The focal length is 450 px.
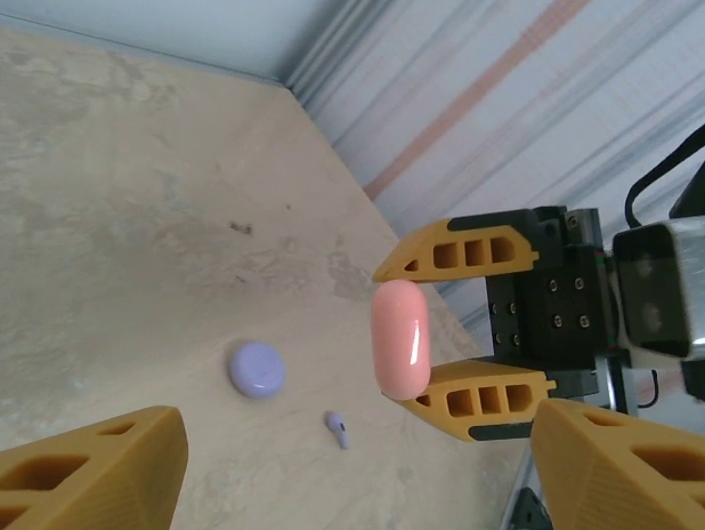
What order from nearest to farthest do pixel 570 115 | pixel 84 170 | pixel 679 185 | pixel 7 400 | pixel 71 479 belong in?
pixel 71 479
pixel 7 400
pixel 84 170
pixel 679 185
pixel 570 115

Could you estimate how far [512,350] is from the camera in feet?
0.752

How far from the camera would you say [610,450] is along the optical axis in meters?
0.069

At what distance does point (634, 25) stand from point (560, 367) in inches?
24.69

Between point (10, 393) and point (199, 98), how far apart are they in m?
0.443

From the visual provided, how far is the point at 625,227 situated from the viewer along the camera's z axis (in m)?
0.647

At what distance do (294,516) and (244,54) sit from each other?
2.470 ft

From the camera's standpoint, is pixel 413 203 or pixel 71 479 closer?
pixel 71 479

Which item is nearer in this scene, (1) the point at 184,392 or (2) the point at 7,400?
(2) the point at 7,400

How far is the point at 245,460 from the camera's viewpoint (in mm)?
342

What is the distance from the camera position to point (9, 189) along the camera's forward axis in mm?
338

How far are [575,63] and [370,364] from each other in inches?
20.73

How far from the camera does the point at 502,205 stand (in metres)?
0.729

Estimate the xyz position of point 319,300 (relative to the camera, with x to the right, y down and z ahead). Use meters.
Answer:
(-0.038, 0.041, 0.517)

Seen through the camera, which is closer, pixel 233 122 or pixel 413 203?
pixel 233 122

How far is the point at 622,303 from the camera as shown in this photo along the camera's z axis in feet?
0.575

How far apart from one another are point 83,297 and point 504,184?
24.22 inches

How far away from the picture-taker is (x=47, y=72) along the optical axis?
0.433 metres

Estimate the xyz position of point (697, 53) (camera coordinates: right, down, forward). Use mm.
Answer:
(451, -276, 573)

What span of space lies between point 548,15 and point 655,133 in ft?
0.754

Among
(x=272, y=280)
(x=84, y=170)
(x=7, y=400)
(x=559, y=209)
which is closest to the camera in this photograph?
(x=559, y=209)

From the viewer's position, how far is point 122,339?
33.1cm

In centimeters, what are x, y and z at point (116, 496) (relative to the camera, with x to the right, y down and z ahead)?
(-3.6, 3.6, 6.8)
